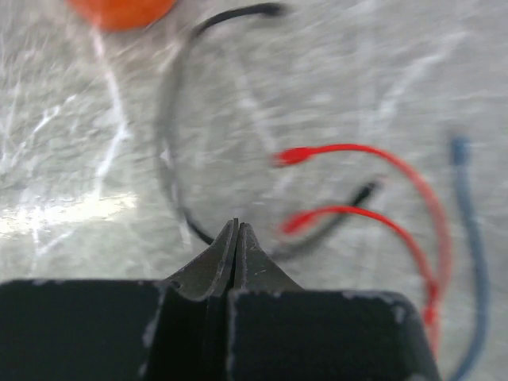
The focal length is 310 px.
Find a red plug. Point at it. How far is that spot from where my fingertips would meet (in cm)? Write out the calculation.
Where the fingertips would meet: pixel (240, 229), depth ≈ 14.9 cm
Red plug: pixel (291, 156), depth ≈ 29.4 cm
Forward = object depth - fingertip depth = 29.4 - 14.9 = 14.5 cm
Right of the fingertips ≈ 4.3 cm
Down from the fingertips ≈ -5.1 cm
Distance = √(forward² + right² + down²) = √(14.5² + 4.3² + (-5.1)²) = 16.0 cm
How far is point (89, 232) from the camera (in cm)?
24.3
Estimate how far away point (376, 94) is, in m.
0.33
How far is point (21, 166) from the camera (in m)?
0.23
